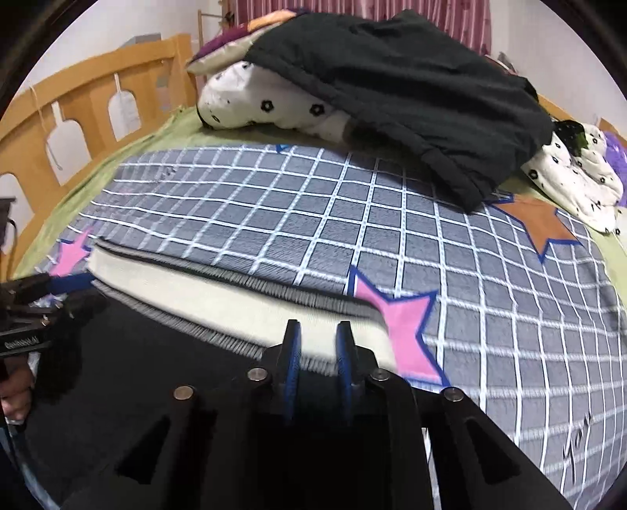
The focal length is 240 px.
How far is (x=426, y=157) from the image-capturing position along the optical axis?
0.812ft

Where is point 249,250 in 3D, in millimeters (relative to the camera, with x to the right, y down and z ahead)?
(-67, -16, 230)

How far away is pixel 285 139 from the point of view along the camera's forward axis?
1.360ft

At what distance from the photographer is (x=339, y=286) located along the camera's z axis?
201 millimetres

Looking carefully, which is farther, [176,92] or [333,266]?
[176,92]

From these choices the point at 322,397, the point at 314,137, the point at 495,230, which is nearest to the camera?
the point at 322,397

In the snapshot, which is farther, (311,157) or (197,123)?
(197,123)

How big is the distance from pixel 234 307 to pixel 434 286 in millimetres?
166

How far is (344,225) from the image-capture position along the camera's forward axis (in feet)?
0.824

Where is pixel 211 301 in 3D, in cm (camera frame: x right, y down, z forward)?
(-6.2, 2.0, 12.8)

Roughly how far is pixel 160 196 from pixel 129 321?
0.267 meters

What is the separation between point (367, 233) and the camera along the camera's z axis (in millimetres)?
243

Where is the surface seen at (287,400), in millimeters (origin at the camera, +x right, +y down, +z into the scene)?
(-9, 41, 66)

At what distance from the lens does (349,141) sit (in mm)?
376

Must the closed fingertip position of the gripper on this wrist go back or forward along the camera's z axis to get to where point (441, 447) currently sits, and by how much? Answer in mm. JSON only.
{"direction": "back", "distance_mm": 78}

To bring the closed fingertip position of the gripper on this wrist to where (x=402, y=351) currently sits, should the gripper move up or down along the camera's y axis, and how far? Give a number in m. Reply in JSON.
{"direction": "down", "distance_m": 0.025}

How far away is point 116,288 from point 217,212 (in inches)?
6.41

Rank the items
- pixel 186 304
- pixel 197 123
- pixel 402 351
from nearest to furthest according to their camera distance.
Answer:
pixel 186 304
pixel 402 351
pixel 197 123

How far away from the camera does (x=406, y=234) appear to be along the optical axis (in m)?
0.241

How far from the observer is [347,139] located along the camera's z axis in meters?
0.378

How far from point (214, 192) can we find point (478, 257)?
339 mm

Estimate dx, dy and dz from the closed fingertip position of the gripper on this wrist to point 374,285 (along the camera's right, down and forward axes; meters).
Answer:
(0.047, -0.021, 0.071)

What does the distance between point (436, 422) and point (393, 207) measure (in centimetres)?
24.8

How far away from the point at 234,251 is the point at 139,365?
145mm

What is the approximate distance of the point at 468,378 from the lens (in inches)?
5.66

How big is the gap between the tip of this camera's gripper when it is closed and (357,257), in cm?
10.9

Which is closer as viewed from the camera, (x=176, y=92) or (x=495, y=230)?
(x=495, y=230)
